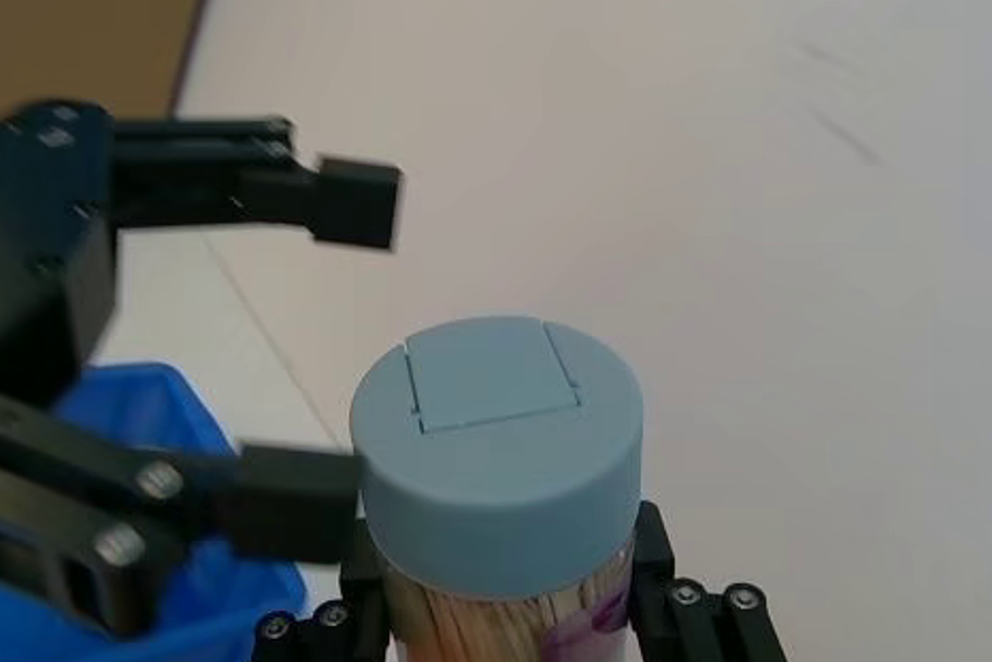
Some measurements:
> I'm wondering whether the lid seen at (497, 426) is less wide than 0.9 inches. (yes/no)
No.
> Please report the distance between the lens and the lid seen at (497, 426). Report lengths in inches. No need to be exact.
5
